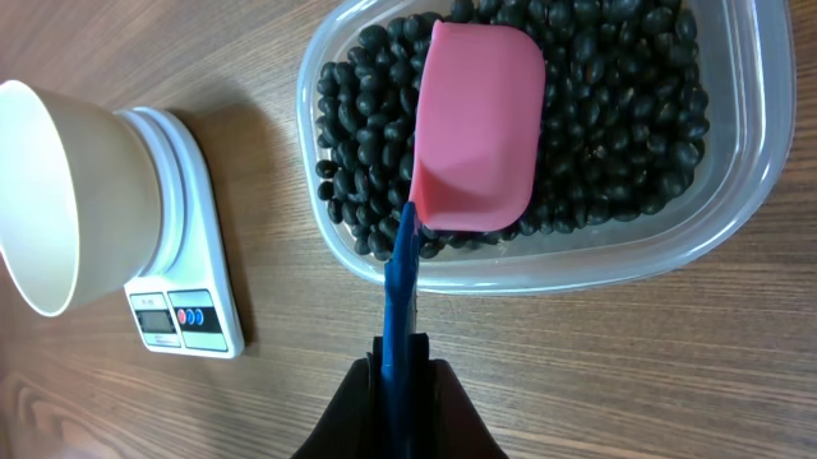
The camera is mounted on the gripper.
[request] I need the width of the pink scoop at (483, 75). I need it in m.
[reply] 0.041 m
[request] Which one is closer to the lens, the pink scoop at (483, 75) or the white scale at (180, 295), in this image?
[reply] The pink scoop
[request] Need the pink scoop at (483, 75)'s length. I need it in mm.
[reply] 67 mm
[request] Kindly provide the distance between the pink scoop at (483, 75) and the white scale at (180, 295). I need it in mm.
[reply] 324 mm
